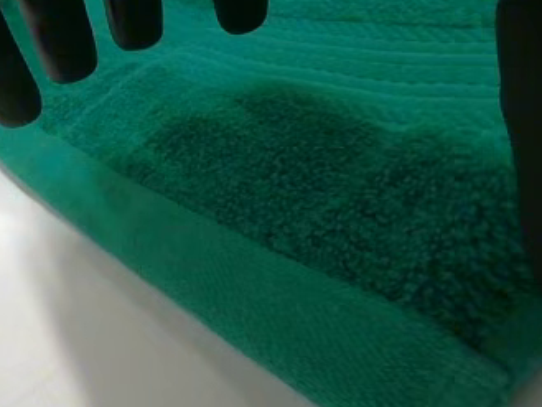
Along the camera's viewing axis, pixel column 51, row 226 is 19.6 cm out.
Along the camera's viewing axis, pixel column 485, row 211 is 12.0 cm out.
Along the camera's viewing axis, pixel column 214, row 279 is 13.4 cm out.
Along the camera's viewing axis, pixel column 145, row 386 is 12.7 cm out.
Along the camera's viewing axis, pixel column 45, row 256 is 18.4 cm out.
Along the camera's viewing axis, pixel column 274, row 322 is 11.8 cm out.
